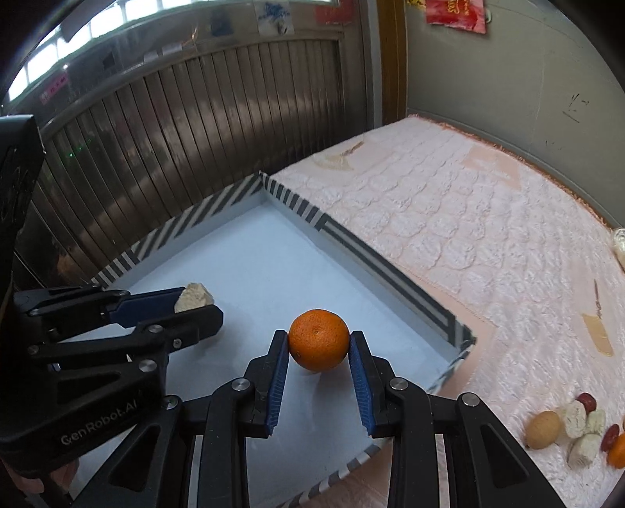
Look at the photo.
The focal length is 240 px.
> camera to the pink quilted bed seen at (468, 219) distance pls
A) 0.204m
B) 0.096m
A
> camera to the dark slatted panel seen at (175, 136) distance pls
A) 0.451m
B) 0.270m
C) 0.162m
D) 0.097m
B
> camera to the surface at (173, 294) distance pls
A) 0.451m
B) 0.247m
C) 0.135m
C
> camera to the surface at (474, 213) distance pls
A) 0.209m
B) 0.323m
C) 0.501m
A
